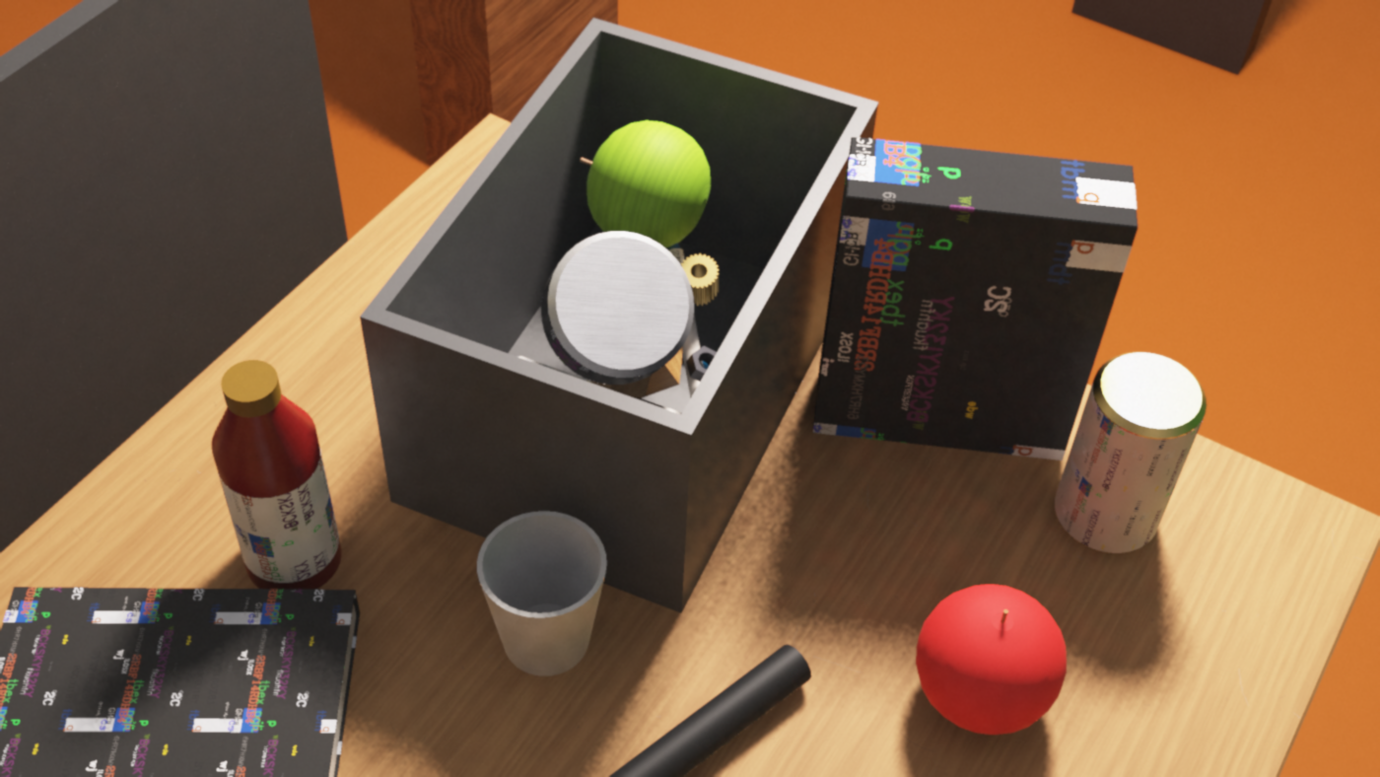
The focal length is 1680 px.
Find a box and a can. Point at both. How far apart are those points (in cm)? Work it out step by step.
Box: pixel (970, 295), depth ≈ 99.1 cm
Can: pixel (617, 308), depth ≈ 95.1 cm
Gap across the image ≈ 20.7 cm
Depth gap = 99.1 − 95.1 = 4.0 cm
Straight-line distance = √(gap across the image² + depth gap²) = √(20.7² + 4.0²) = 21.1 cm
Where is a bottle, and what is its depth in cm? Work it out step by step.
Position in the image: (274, 482)
Edge pixels: (223, 487), (324, 465)
Size in the image = √((324 − 223)² + (487 − 465)²) = 103 px
True size ≈ 5.6 cm
Depth = focal length × true size / size in the image = 1680 × 5.6 / 103 = 91.3 cm
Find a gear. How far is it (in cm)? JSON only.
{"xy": [702, 278], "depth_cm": 104.1}
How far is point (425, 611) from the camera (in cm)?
100.3
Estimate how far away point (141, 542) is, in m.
1.029
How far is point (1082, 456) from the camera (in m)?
1.005
